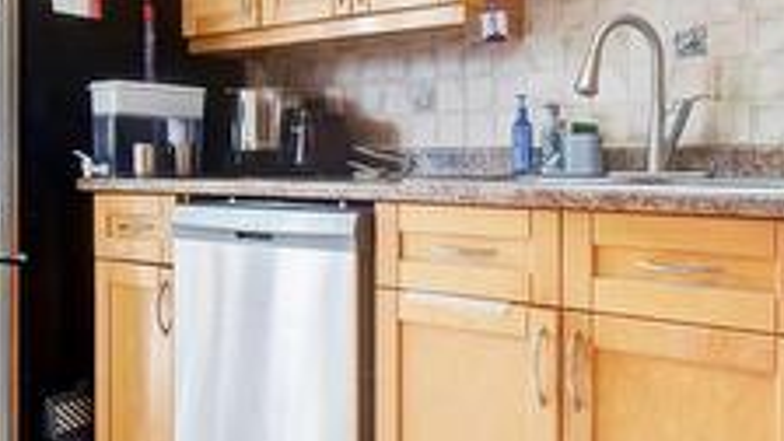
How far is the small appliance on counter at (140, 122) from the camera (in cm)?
229.5
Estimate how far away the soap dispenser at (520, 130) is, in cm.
217.0
